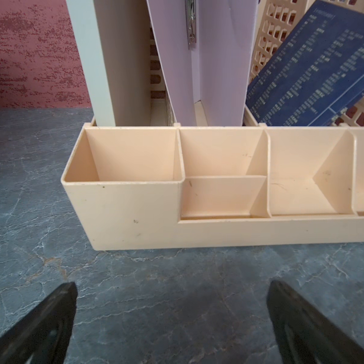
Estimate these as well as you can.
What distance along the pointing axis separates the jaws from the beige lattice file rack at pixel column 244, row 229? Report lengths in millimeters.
around 84 mm

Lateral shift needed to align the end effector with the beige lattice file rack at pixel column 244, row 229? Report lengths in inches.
2.7 in to the right

